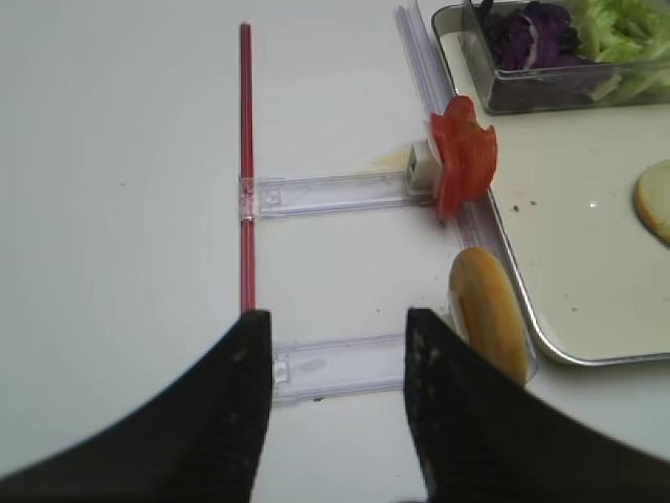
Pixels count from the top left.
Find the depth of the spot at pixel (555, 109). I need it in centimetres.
Close to 45.9 centimetres.
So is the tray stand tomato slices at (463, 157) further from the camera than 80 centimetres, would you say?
nope
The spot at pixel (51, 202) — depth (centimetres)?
The depth is 40.7 centimetres.
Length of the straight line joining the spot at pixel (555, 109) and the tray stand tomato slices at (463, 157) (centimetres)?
I get 15.0 centimetres.
